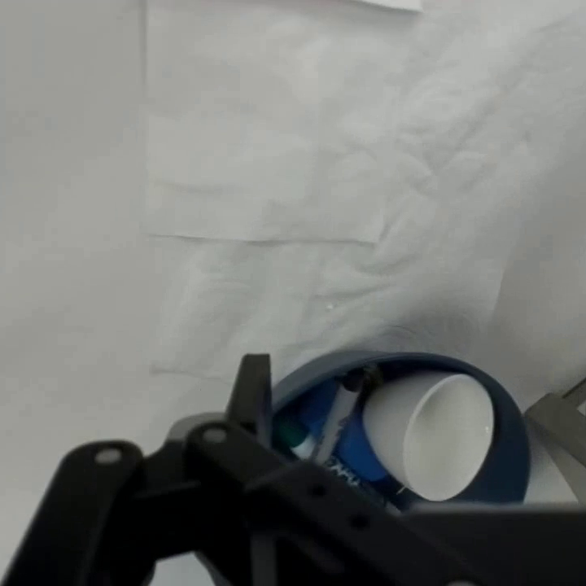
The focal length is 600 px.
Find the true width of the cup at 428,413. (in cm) Around 6.4 centimeters across.
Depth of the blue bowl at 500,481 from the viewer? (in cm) Maybe 32.9 centimeters.
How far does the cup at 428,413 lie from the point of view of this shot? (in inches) The depth is 11.3 inches.
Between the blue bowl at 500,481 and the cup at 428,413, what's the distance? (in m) Estimated: 0.078 meters.
